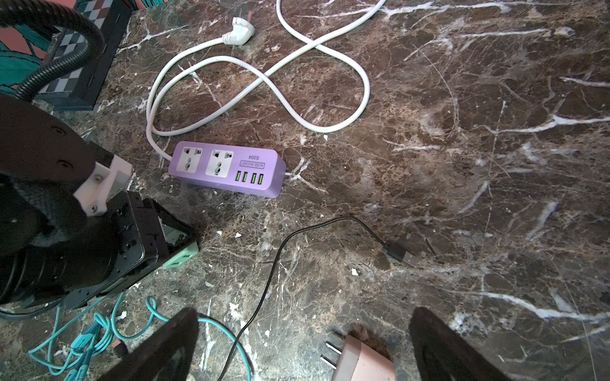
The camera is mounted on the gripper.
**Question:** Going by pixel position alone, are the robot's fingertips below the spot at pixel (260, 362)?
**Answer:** No.

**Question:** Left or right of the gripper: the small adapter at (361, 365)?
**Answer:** Right.

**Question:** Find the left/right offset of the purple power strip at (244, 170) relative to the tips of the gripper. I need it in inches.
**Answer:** 2.8 in to the left.

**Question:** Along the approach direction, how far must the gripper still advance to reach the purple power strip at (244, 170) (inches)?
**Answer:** 7.2 in.

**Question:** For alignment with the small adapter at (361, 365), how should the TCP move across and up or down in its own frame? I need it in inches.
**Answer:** 2.0 in to the right; 4.6 in down.

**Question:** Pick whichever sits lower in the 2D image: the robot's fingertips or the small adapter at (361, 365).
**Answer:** The small adapter at (361, 365).

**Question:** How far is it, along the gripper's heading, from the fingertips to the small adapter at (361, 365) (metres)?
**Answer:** 0.041 m.

